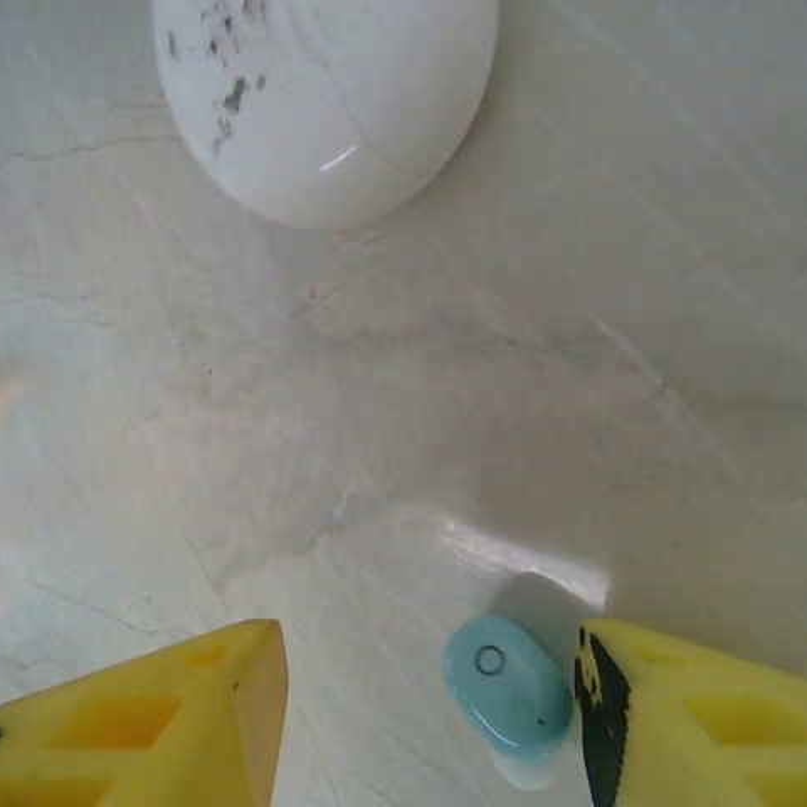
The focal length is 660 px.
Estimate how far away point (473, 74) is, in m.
0.076
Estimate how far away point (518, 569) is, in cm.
10.1
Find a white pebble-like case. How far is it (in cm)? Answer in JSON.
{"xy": [327, 93], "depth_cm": 7.4}
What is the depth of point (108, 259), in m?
0.141
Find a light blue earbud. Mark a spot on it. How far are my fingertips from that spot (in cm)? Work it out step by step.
Where the fingertips would meet: pixel (429, 655), depth: about 9.3 cm
Light blue earbud: pixel (506, 681), depth: about 10.0 cm
Forward = object depth - fingertip depth = 10.0 - 9.3 = 0.7 cm
Right of the fingertips: about 1.2 cm
Down from the fingertips: about 0.7 cm
Total distance = sqrt(forward^2 + right^2 + down^2) = sqrt(0.7^2 + 1.2^2 + 0.7^2) = 1.6 cm
